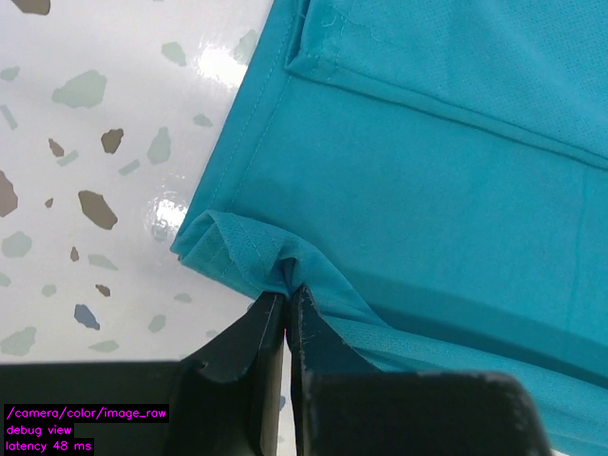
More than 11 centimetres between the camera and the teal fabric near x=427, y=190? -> yes
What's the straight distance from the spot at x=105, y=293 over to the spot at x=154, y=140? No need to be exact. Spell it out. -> eight centimetres
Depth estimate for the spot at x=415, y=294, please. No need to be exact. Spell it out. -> eighteen centimetres
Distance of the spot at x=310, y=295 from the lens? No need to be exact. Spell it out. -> thirteen centimetres
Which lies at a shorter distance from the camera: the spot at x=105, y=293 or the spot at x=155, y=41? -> the spot at x=155, y=41
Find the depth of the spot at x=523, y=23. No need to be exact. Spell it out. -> sixteen centimetres
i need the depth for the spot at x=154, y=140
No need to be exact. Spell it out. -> seventeen centimetres
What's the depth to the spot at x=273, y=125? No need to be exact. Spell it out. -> sixteen centimetres
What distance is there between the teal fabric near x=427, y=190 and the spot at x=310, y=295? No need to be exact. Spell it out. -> eight centimetres
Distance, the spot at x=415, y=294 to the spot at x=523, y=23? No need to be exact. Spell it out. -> thirteen centimetres
